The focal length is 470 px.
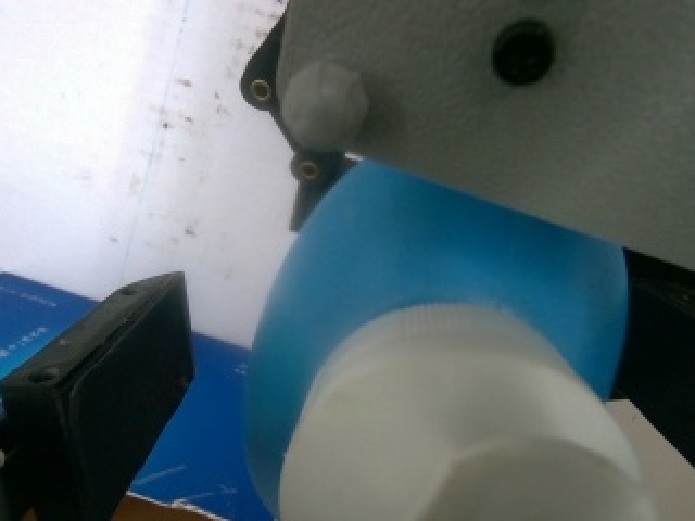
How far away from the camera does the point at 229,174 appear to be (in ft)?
1.108

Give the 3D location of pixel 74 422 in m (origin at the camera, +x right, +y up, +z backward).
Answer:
(-0.043, -0.025, -0.074)

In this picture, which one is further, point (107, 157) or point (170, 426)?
point (107, 157)

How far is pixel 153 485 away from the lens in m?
0.220

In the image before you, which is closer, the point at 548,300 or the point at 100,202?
the point at 548,300

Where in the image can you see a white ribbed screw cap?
[457,433]

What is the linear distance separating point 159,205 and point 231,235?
5.6 centimetres

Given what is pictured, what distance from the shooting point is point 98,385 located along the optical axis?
80mm

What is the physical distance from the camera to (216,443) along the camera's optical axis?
258mm

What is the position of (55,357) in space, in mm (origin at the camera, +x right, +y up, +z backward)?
(-49, -16, -79)

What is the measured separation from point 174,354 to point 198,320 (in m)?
0.270

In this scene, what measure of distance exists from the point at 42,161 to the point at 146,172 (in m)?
0.076

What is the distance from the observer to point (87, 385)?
77mm

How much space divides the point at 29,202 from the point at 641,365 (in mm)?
393

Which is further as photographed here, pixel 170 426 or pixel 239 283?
pixel 239 283

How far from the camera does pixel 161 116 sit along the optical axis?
329mm

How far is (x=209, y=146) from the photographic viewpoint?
1.093ft

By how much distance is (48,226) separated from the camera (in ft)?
1.153
